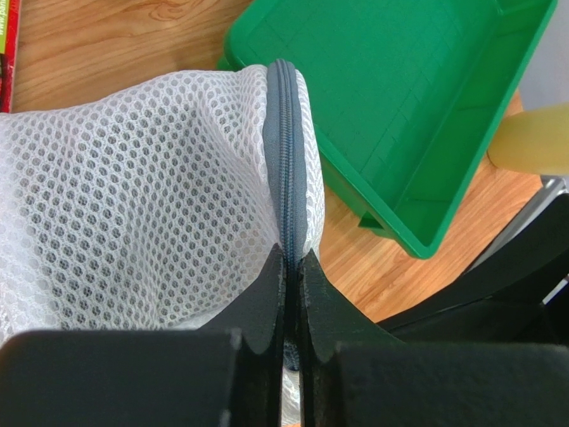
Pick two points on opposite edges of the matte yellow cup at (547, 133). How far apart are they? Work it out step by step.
Physical size ≈ 7.4 cm
Edge pixels: (547, 107), (547, 174)
Apparent size = 174 - 107 = 67 px
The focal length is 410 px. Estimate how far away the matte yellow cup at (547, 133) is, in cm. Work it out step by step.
Depth = focal length × physical size / apparent size = 410 × 7.4 / 67 = 45.3 cm
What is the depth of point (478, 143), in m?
0.393
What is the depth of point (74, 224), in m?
0.152
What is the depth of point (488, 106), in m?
0.416
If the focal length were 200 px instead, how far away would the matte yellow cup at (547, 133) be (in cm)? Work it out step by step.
Depth = focal length × physical size / apparent size = 200 × 7.4 / 67 = 22.1 cm
